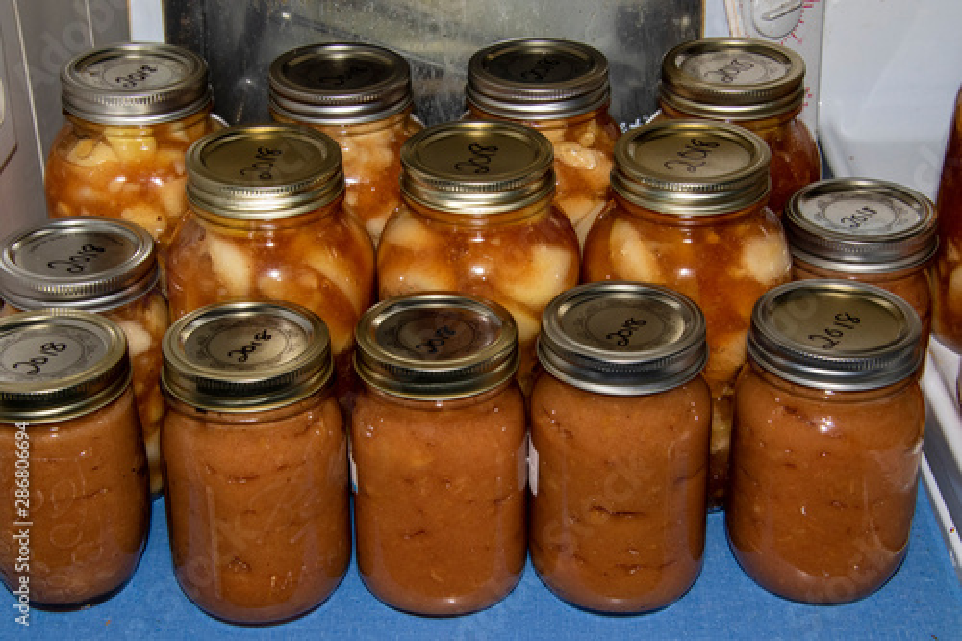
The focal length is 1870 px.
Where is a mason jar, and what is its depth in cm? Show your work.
Pixel: (695, 241)
Endpoints: (672, 122), (722, 503)
Size in the image = √((722 - 672)² + (503 - 122)²) = 384 px
Actual size ≈ 17.1 cm
Distance from the camera = focal length · actual size / size in the image = 1870 · 17.1 / 384 = 83.3 cm
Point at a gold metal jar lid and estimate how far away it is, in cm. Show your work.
Pixel: (247, 357)
Endpoints: (164, 362), (329, 349)
Size in the image = √((329 - 164)² + (362 - 349)²) = 166 px
Actual size ≈ 6.9 cm
Distance from the camera = focal length · actual size / size in the image = 1870 · 6.9 / 166 = 77.7 cm
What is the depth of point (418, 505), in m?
0.79
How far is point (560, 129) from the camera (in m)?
0.91
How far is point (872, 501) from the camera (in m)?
0.80
